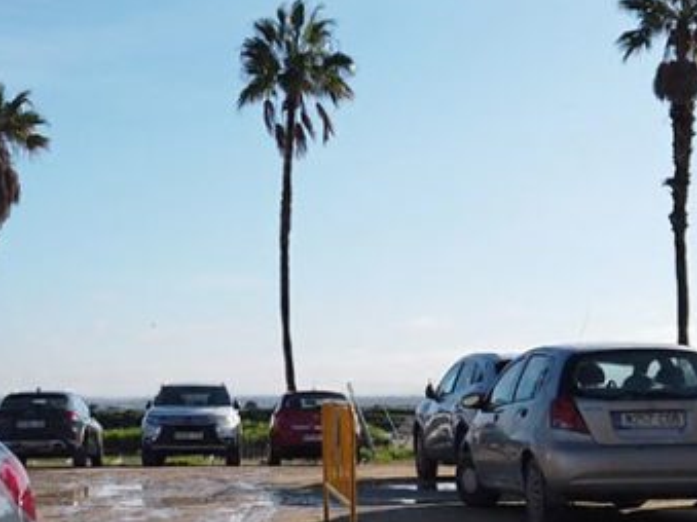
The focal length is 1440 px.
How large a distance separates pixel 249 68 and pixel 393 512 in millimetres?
30214

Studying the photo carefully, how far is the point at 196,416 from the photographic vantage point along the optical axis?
24953 millimetres

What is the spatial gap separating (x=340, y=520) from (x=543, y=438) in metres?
2.12

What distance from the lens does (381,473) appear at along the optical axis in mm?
21529

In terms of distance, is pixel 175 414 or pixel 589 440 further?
pixel 175 414

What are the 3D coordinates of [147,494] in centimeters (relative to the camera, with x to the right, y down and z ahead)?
(-232, 269, 1637)

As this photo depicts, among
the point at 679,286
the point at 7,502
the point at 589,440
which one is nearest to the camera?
the point at 7,502

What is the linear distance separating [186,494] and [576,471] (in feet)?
20.2

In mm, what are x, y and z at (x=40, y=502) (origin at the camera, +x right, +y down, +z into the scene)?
(-3352, 2627, 15379)

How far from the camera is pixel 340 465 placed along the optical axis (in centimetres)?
1268

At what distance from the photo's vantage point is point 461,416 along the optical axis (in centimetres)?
1601

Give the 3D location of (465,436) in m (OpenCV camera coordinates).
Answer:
(1.16, 1.75, 14.37)

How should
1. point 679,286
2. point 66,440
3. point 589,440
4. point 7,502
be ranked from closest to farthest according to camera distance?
point 7,502 → point 589,440 → point 66,440 → point 679,286

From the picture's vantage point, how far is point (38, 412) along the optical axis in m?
24.2

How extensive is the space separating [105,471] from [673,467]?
1175 centimetres

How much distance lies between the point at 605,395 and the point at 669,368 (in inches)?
25.6

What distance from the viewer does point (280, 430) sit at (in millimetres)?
25736

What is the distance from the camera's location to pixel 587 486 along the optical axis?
1141 cm

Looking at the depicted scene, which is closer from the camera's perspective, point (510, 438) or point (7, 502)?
point (7, 502)

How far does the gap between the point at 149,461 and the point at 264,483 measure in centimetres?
746

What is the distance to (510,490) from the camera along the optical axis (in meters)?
12.7

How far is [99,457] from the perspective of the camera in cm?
2617
